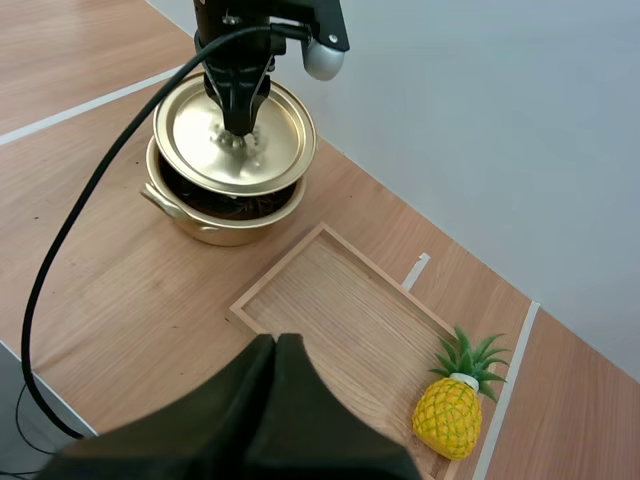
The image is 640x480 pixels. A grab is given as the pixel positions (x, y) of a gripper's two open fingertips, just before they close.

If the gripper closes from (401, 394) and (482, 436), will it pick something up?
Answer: Yes

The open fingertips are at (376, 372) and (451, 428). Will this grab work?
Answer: No

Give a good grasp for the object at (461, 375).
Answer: [[424, 370], [494, 418]]

